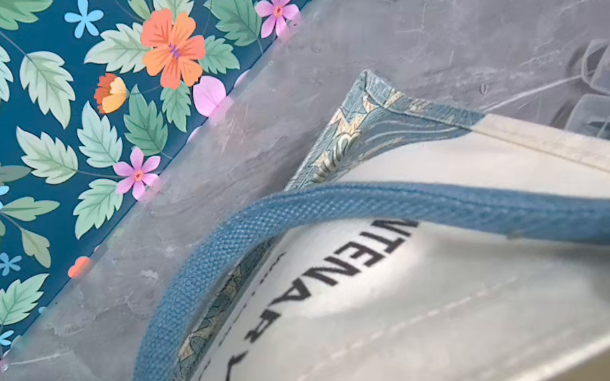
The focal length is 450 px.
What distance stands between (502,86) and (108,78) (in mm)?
370

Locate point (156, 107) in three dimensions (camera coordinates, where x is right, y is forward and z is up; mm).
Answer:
(-170, 504, 84)

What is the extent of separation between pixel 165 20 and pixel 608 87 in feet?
1.295

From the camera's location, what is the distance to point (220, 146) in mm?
506

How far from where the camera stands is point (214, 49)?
521 mm

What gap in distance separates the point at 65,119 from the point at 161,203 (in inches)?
4.93

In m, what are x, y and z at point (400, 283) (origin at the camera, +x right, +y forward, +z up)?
(0.024, 0.117, -0.023)

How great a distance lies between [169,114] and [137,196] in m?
0.101

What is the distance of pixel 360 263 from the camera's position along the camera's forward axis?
12.5 cm

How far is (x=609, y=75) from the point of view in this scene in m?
0.376

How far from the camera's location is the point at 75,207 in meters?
0.486

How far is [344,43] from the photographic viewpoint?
51.3cm

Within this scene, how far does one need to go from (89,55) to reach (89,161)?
105 mm

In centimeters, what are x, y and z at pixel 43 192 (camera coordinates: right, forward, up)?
(-28.3, 45.8, -0.3)

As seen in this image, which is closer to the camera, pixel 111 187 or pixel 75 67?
pixel 75 67

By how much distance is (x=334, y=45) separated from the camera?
0.519 metres

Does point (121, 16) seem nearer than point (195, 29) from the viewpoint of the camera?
Yes

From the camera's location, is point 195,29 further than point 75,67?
Yes

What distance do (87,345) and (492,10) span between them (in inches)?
19.94

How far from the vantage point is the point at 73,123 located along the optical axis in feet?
1.484

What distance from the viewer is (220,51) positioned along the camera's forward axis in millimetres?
526
